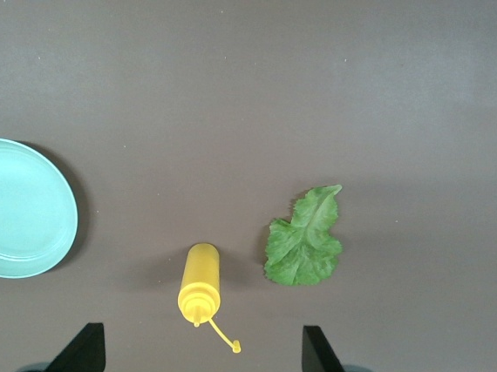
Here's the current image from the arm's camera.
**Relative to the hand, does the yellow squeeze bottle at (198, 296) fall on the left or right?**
left

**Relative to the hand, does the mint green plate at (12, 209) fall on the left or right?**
left

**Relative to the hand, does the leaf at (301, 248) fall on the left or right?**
right

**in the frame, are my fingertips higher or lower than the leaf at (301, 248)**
lower

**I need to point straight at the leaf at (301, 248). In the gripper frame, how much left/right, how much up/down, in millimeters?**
121 right, 36 down

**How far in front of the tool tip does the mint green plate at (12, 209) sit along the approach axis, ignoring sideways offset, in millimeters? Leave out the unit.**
319

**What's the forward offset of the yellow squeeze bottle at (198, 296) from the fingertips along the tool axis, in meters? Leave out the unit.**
0.197

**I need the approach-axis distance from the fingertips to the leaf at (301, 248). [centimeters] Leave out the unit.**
33.4

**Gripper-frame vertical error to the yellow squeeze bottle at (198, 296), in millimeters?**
57 down

